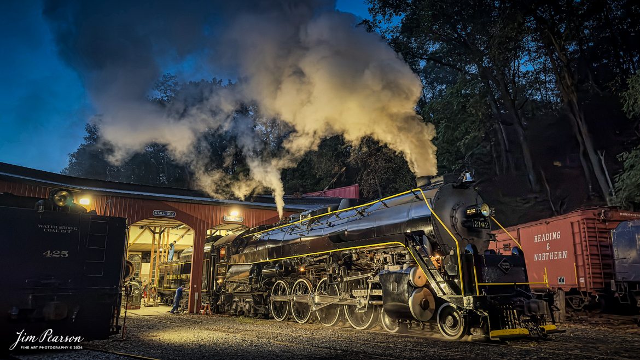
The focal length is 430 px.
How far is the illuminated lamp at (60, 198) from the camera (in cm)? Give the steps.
Edges: (50, 198), (73, 198)
Actual size ≈ 36.7 cm
Apparent size = 73 − 50 = 23 px
Depth = focal length × actual size ÷ apparent size = 430 × 36.7 ÷ 23 = 686.1 cm
